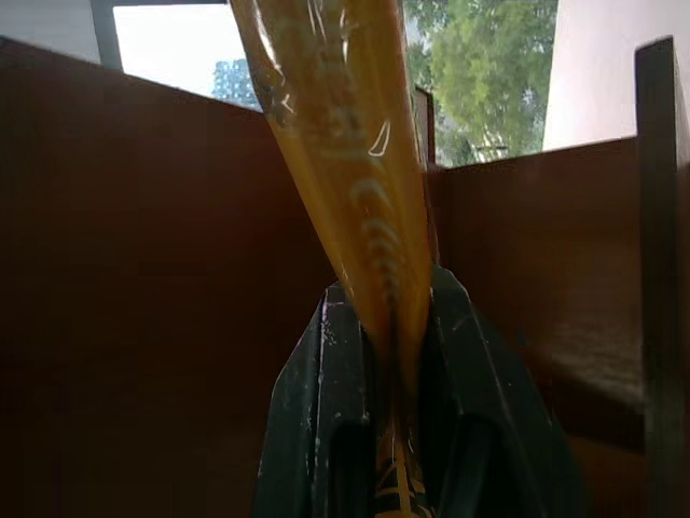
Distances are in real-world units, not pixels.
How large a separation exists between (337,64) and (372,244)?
2.6 cm

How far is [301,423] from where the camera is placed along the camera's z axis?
61 mm

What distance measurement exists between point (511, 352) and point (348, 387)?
2.6cm

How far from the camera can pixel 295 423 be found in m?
0.06

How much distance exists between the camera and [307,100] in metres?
0.06

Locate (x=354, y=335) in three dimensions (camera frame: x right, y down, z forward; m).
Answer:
(0.001, 0.012, 0.066)

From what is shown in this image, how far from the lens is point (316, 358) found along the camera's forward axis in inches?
2.58

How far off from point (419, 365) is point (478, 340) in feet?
0.04

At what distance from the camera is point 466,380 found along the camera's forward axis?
6.2cm

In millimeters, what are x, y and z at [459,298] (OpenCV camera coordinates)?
(19, 6, 71)

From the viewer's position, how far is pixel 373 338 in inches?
2.75

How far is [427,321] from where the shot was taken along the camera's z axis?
0.07 m

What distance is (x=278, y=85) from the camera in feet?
0.20

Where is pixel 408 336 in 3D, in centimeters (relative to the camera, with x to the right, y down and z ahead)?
(1.0, 1.2, 6.9)

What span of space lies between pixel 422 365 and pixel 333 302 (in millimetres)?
18

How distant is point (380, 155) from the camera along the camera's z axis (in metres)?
0.06
